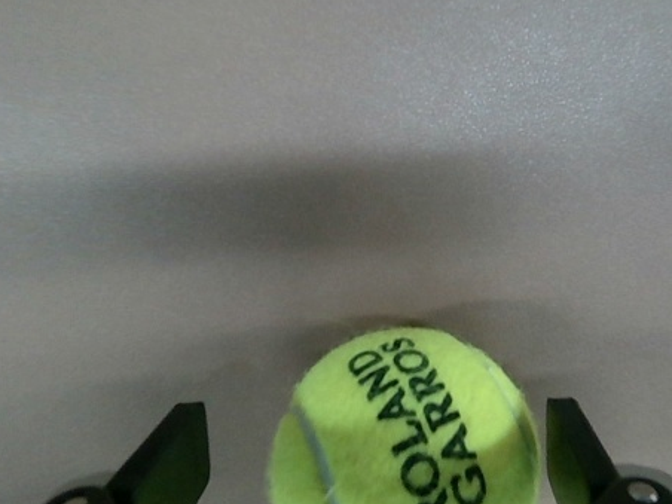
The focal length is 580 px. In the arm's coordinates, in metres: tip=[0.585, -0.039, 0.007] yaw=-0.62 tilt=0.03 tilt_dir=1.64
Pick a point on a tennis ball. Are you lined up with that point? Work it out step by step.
Tennis ball: at (408, 443)
Going straight down, the gripper lands at: (377, 410)
Gap right in the image ≈ 0.010 m
Gap up in the image ≈ 0.012 m (measured parallel to the ground, though from here the point appears below the landing spot)
Image right, in the arm's axes = (cos(yaw), sin(yaw)) = (cos(-0.62), sin(-0.62)) = (0.814, -0.581)
Image up, in the arm's axes = (-sin(yaw), cos(yaw)) = (0.581, 0.814)
Move = gap right × image right + gap up × image up = 0.010 × (0.814, -0.581) + 0.012 × (0.581, 0.814) = (0.015, 0.004) m
Target = tip + move = (0.585, -0.039) + (0.015, 0.004) = (0.600, -0.035) m
Length of the move = √(0.015² + 0.004²) = 0.016 m
Lined up (within 0.02 m)? 0.016 < 0.02, so yes
